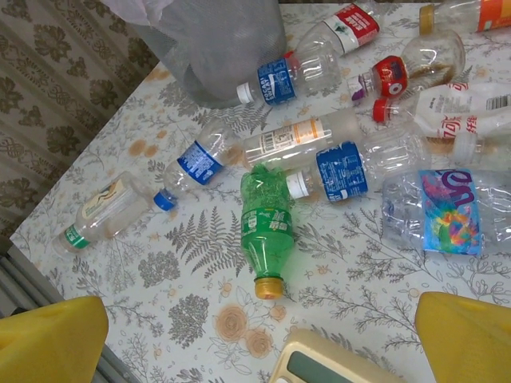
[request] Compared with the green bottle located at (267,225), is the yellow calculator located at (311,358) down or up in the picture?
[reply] down
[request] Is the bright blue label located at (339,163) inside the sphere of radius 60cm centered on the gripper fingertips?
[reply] yes
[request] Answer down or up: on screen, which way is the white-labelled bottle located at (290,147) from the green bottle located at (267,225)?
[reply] up
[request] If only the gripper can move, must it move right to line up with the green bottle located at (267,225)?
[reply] yes
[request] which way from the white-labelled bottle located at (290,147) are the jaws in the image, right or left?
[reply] left
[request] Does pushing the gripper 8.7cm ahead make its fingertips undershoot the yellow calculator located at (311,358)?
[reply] yes
